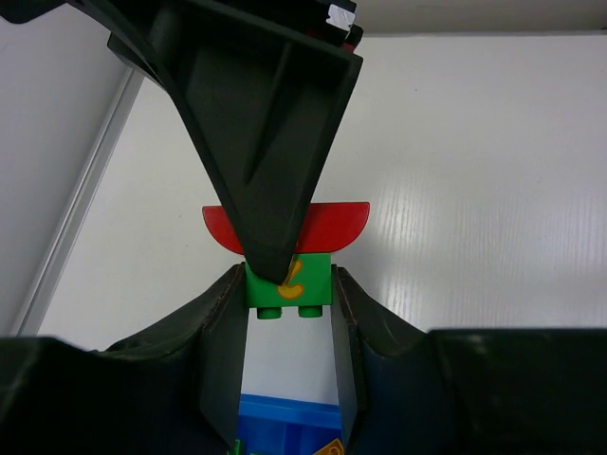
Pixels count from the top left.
please estimate depth for the spot at (531,24)
Answer in a sentence.
Measured from the camera, the spot at (531,24) is 466 mm away.
Please compute the straight-line distance between the spot at (174,171) and the spot at (117,146). Answer in a sentence.
The spot at (174,171) and the spot at (117,146) sit about 111 mm from each other.
Checking: how far is the spot at (531,24) from the spot at (547,113)? Answer in a sentence.
The direct distance between the spot at (531,24) and the spot at (547,113) works out to 147 mm.
what's the real distance the spot at (361,260) to the spot at (449,268)
Answer in a sentence.
In the real scene, the spot at (361,260) and the spot at (449,268) are separated by 87 mm, point to point.
What is the distance between the camera and the spot at (355,175)? Answer in a sentence.
The picture puts the spot at (355,175) at a depth of 427 mm.
is the spot at (361,260) nearer to camera compared to the spot at (174,171)
yes
Which of the spot at (117,146) or the spot at (449,268) is the shorter distance from the camera? Answer in a sentence.
Looking at the spot at (117,146) and the spot at (449,268), what sits nearer the lens is the spot at (449,268).
